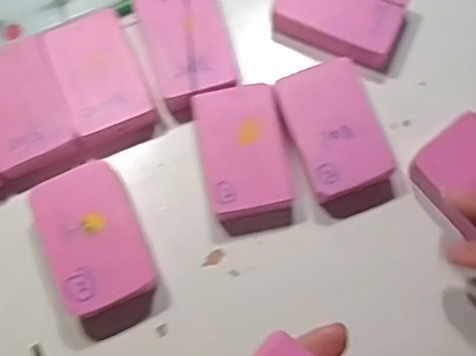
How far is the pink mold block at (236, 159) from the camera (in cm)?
34.0
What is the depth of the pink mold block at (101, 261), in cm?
32.4
